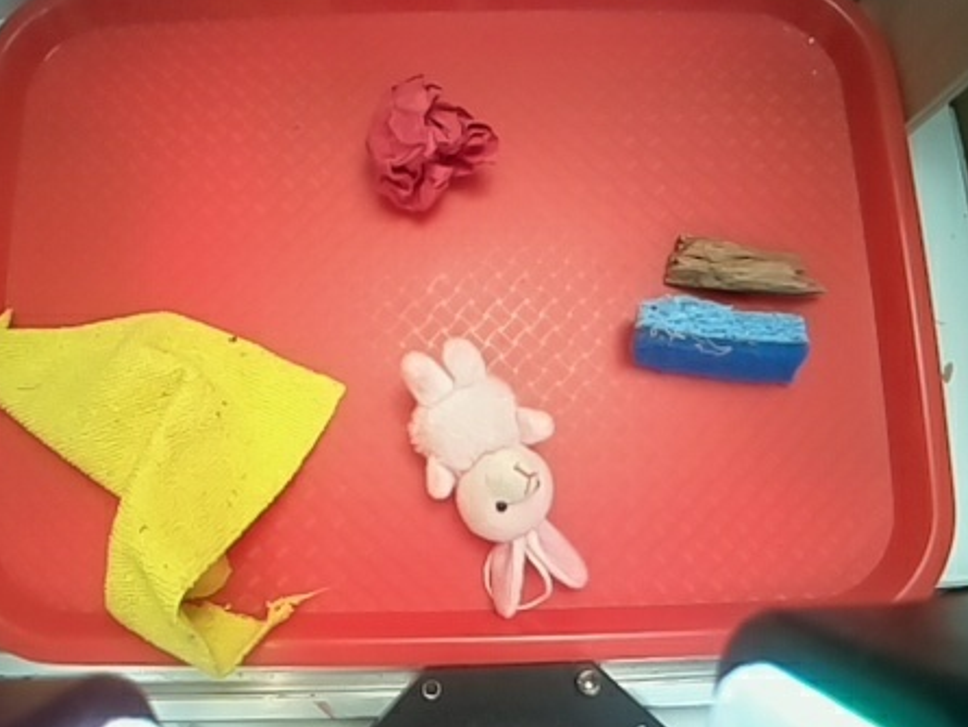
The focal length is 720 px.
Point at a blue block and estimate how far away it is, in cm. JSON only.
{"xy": [684, 336], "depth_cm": 30.8}
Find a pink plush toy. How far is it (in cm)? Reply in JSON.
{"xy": [470, 429], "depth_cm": 29.9}
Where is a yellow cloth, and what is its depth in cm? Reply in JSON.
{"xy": [175, 412], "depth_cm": 30.5}
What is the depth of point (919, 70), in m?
0.322
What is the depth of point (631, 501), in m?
0.318
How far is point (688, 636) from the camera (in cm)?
29.6
